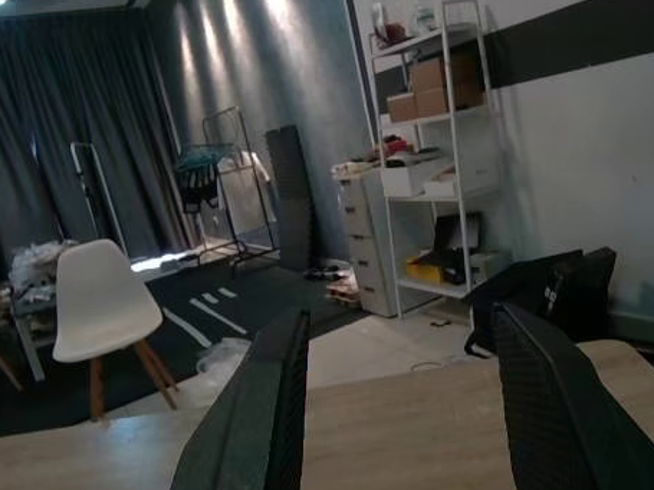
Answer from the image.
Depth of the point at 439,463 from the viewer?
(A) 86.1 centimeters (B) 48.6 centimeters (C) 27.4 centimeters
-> (B) 48.6 centimeters
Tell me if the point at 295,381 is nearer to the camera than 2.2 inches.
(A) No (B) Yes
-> (A) No
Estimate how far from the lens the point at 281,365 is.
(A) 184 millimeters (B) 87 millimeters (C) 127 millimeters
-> (B) 87 millimeters
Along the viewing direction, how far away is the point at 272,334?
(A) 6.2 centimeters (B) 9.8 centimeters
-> (B) 9.8 centimeters
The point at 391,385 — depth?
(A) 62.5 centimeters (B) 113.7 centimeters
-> (A) 62.5 centimeters
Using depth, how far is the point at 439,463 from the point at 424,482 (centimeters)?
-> 2.7 centimeters
